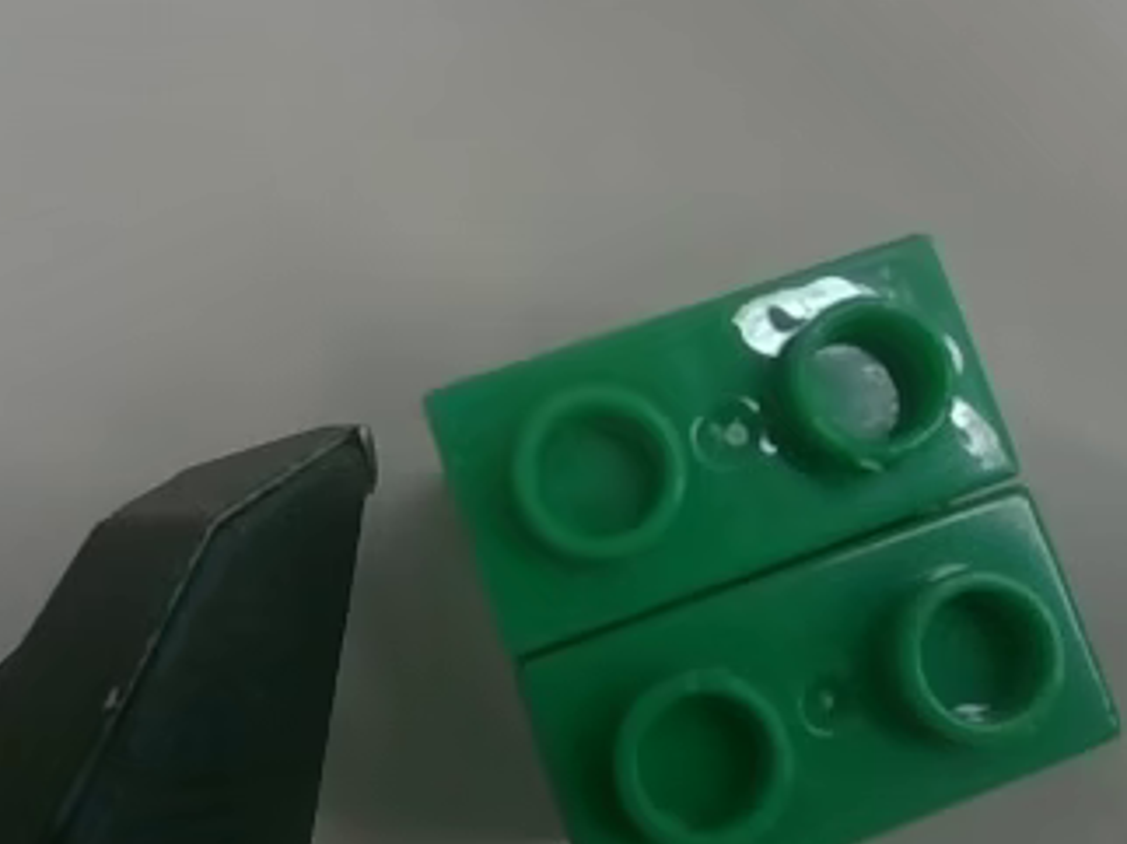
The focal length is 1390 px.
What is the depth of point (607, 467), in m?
0.094
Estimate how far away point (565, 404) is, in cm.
9.2
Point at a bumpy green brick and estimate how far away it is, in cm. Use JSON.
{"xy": [764, 572], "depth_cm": 9.5}
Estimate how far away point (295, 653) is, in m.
0.081
